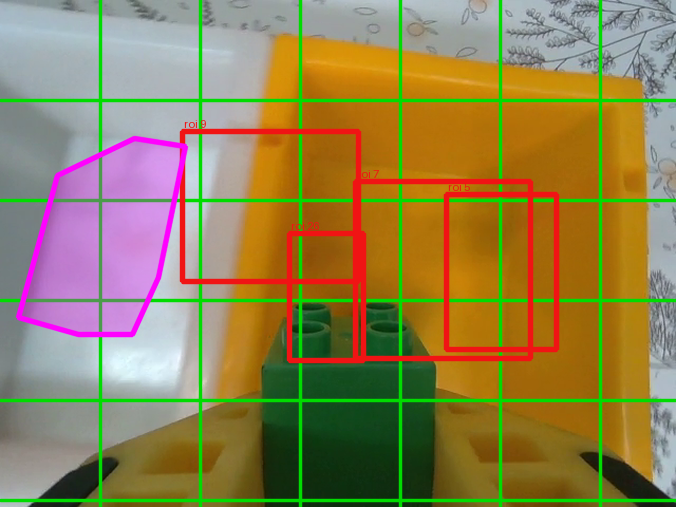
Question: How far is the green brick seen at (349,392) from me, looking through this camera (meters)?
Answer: Around 0.073 meters.

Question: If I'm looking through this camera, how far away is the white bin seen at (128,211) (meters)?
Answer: Its depth is about 0.198 meters.

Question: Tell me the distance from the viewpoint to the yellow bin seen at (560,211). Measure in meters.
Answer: 0.158 meters.

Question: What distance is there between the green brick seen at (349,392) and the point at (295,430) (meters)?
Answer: My estimate is 0.012 meters.

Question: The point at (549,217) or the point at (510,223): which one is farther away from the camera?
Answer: the point at (510,223)

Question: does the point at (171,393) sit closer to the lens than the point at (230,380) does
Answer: nope

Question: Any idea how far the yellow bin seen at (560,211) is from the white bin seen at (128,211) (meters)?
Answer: Estimated: 0.192 meters.

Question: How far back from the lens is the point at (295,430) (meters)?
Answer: I'd say 0.074 meters.

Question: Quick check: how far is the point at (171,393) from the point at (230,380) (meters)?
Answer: Around 0.092 meters, point to point.

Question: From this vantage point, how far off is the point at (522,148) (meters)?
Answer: Estimated at 0.169 meters.

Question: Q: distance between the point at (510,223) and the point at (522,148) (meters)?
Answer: I'd say 0.043 meters.

